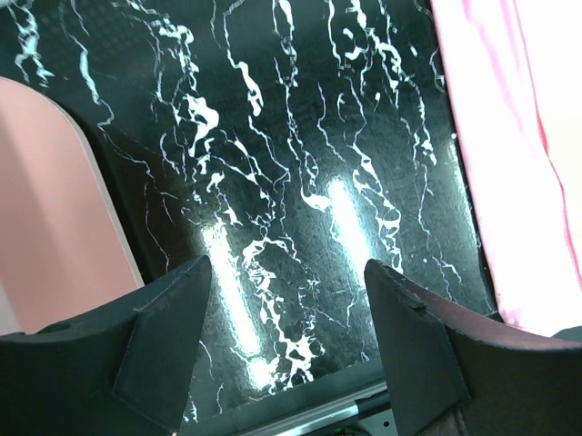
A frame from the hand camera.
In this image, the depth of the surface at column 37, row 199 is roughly 30.3 cm.
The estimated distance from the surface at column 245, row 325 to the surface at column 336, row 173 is 17.8 cm.
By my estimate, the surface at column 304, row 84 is 34.8 cm from the camera.
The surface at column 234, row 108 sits 34.3 cm from the camera.
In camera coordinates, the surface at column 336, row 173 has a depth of 35.7 cm.
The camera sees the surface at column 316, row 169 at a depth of 35.4 cm.
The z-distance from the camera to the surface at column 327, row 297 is 36.4 cm.
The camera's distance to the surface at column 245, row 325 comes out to 35.8 cm.
